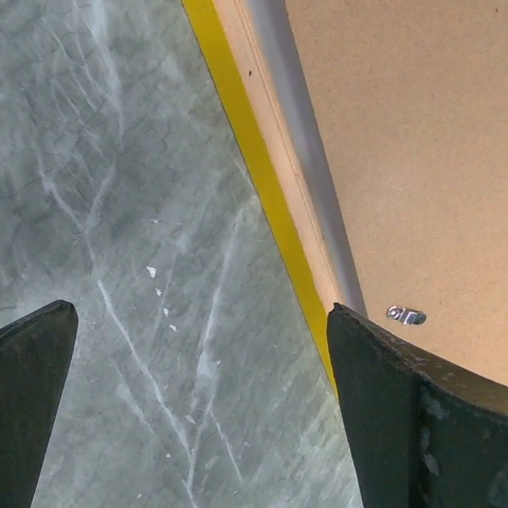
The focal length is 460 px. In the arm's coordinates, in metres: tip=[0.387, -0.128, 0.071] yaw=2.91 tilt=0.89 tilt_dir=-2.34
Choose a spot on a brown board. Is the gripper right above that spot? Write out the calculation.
Brown board: at (491, 101)
Where the gripper would land: (131, 278)
Error right in the image ≈ 0.152 m
Error up in the image ≈ 0.081 m
Image right, in the arm's axes = (cos(yaw), sin(yaw)) = (cos(2.91), sin(2.91)) = (-0.973, 0.230)
Image up, in the arm's axes = (-sin(yaw), cos(yaw)) = (-0.230, -0.973)
Move = error right × image right + error up × image up = 0.152 × (-0.973, 0.230) + 0.081 × (-0.230, -0.973) = (-0.167, -0.044) m
New position = tip + move = (0.387, -0.128) + (-0.167, -0.044) = (0.220, -0.172) m
Length of the move = √((-0.167)² + (-0.044)²) = 0.173 m
Lined up (within 0.02 m)? 0.173 ≥ 0.02, so no
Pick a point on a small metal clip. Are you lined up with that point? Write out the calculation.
Small metal clip: at (411, 316)
Where the gripper would land: (131, 278)
Error right in the image ≈ 0.141 m
Error up in the image ≈ -0.027 m
Image right, in the arm's axes = (cos(yaw), sin(yaw)) = (cos(2.91), sin(2.91)) = (-0.973, 0.230)
Image up, in the arm's axes = (-sin(yaw), cos(yaw)) = (-0.230, -0.973)
Move = error right × image right + error up × image up = 0.141 × (-0.973, 0.230) + (-0.027) × (-0.230, -0.973) = (-0.131, 0.059) m
New position = tip + move = (0.387, -0.128) + (-0.131, 0.059) = (0.256, -0.069) m
Length of the move = √((-0.131)² + 0.059²) = 0.144 m
Lined up (within 0.02 m)? 0.144 ≥ 0.02, so no
